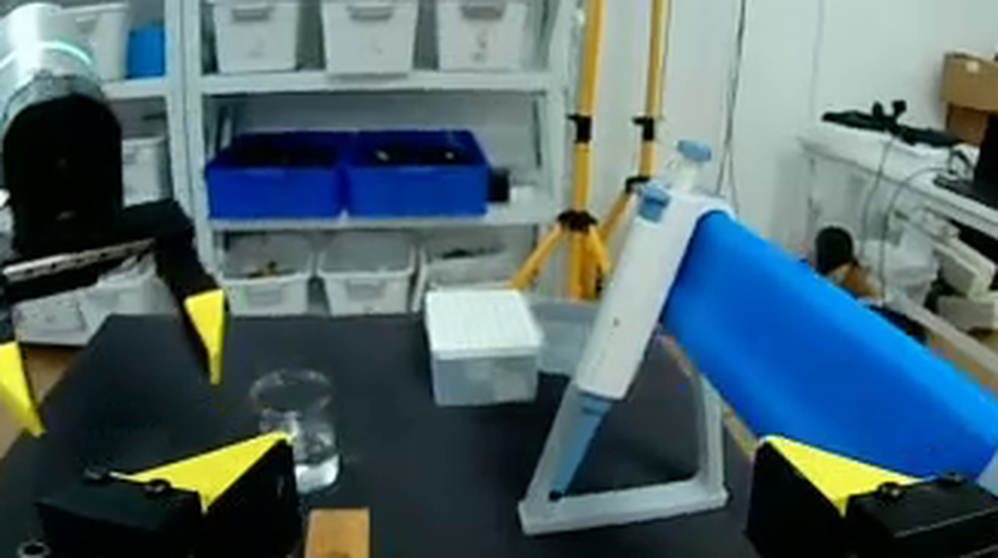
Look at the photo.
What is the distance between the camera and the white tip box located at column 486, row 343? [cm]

59.7 centimeters

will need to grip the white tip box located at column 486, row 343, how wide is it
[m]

0.103 meters

